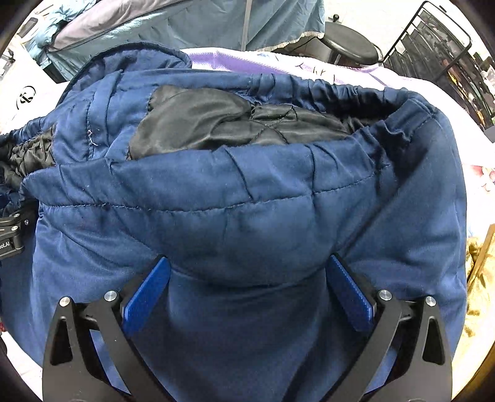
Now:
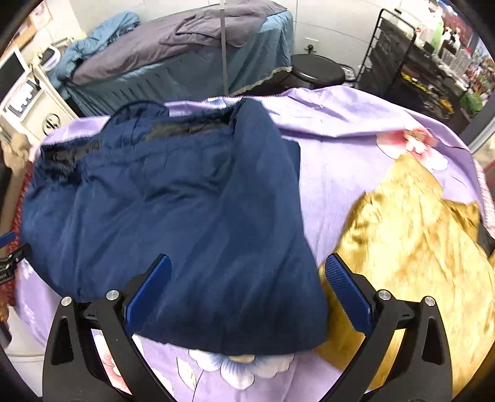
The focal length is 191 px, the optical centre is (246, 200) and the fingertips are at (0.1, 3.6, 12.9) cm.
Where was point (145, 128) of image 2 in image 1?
[135, 95]
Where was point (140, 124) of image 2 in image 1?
[124, 86]
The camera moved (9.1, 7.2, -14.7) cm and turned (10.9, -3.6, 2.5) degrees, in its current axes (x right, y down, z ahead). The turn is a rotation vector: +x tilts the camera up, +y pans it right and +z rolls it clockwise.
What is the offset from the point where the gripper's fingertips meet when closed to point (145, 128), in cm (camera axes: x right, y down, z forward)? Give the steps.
In image 1: (135, 95)
Lens distortion: too large to triangulate
Estimated depth ≈ 24.3 cm
Right of the camera ≈ -15.3 cm
Down from the camera ≈ -11.0 cm
Offset = (right, down, depth) - fingertips = (-15.3, -11.0, 24.3) - (0.1, 3.6, 12.9) = (-15.4, -14.6, 11.4) cm
Would the fingertips close on that exact spot? no
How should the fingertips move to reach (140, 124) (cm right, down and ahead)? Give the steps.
In image 1: (124, 86)
Lens distortion: too large to triangulate
Estimated depth ≈ 24.7 cm
Right of the camera ≈ -16.7 cm
Down from the camera ≈ -12.0 cm
Offset = (right, down, depth) - fingertips = (-16.7, -12.0, 24.7) - (0.1, 3.6, 12.9) = (-16.8, -15.6, 11.8) cm
Would the fingertips close on that exact spot? no
